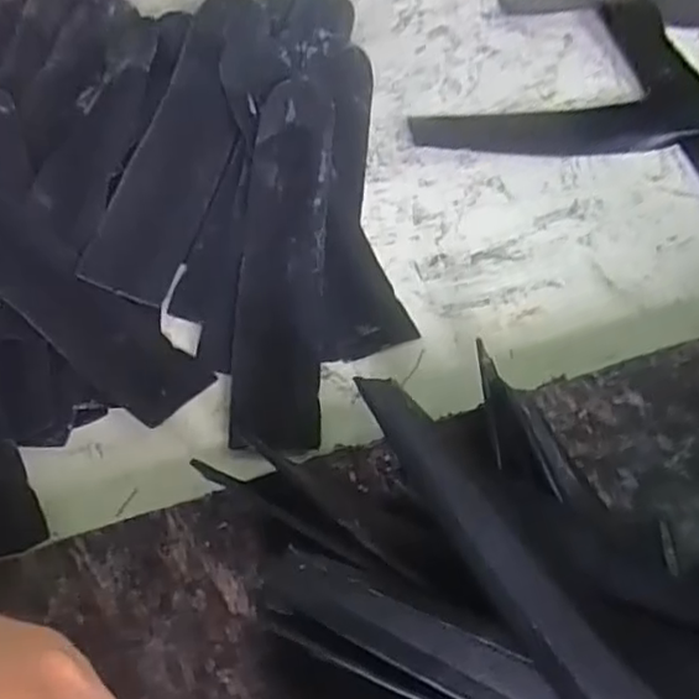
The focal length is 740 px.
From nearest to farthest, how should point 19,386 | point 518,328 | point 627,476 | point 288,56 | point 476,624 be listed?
point 476,624, point 627,476, point 19,386, point 518,328, point 288,56

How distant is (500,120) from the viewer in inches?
14.66

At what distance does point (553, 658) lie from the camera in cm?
18.4

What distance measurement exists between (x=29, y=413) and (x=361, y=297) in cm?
13.4

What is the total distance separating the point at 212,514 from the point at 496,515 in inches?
3.53

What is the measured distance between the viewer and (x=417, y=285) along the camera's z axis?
0.316m

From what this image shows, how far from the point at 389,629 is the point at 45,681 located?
0.280 ft

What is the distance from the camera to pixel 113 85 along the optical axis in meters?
0.361

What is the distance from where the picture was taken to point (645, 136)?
365 mm

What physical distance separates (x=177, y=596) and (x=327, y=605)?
0.171 feet

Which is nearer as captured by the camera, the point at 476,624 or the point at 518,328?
the point at 476,624

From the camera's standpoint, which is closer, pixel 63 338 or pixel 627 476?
pixel 627 476

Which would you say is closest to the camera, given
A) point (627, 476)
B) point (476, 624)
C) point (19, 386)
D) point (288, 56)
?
point (476, 624)

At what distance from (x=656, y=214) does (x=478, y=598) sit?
8.55 inches

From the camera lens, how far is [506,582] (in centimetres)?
19.9

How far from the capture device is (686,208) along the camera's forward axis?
0.344m

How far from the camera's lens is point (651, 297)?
0.316 m

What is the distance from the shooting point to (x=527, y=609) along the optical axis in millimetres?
192

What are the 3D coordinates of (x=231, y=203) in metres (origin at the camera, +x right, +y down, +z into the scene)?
(-0.051, -0.062, 0.328)

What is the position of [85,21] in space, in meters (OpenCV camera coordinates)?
(-0.132, -0.163, 0.391)

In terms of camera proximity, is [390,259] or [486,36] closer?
[390,259]

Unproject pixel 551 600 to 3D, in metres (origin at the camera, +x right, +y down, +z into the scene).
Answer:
(0.054, 0.068, 0.194)

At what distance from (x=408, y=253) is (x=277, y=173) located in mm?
67
